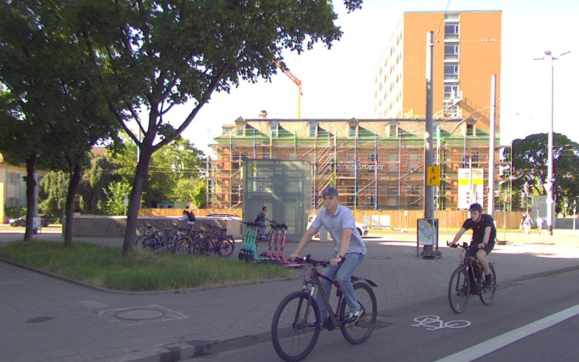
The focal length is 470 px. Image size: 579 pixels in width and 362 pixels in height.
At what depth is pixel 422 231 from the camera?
16.0m

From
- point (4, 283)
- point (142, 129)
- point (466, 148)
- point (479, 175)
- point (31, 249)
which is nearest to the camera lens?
point (4, 283)

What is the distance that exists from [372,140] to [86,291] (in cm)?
5529

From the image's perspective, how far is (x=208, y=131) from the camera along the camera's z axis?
60742 millimetres

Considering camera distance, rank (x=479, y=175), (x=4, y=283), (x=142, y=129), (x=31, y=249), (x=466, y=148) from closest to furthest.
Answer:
(x=4, y=283)
(x=142, y=129)
(x=31, y=249)
(x=479, y=175)
(x=466, y=148)

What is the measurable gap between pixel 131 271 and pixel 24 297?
254cm

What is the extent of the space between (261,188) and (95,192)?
130 ft

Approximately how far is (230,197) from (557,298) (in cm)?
5366

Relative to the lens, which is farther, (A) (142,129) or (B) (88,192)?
(B) (88,192)

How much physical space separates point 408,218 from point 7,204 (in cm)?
4945

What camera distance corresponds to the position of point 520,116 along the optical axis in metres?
26.4

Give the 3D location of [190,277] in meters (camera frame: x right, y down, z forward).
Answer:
(-1.89, 1.78, 8.77)

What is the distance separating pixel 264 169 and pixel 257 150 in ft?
122

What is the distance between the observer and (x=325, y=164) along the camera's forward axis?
6166 cm

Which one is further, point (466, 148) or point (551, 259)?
point (466, 148)

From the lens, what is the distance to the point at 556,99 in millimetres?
38628

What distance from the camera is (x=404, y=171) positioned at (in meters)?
61.2

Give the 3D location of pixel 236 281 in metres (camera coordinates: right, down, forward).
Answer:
(-1.07, 1.96, 9.44)

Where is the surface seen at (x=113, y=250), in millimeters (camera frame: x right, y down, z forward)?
(-6033, 2287, 15669)

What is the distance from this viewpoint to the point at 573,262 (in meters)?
14.8

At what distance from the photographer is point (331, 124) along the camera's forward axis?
210 feet

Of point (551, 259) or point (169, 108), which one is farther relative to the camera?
point (551, 259)

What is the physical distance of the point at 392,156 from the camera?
202 ft
